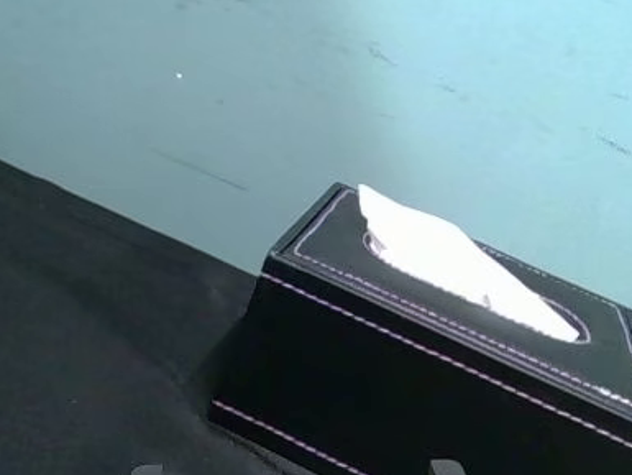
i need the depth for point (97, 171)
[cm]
74.4
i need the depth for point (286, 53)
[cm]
65.2
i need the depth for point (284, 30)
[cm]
64.5
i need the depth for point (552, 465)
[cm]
26.4
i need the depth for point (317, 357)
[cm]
27.6
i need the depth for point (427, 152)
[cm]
64.5
